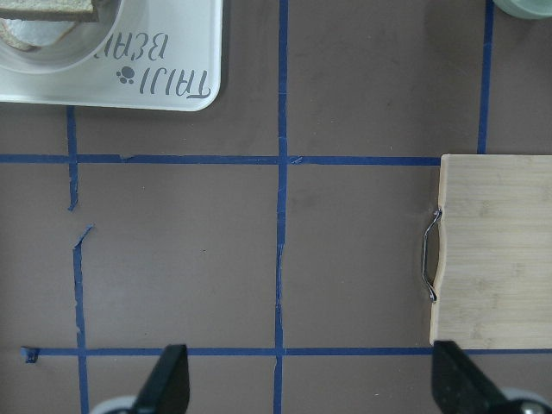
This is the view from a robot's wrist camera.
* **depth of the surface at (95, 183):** 46.7 centimeters
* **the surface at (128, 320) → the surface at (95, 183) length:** 17.1 centimeters
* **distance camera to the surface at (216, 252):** 48.2 centimeters
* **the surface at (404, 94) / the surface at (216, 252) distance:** 29.0 centimeters
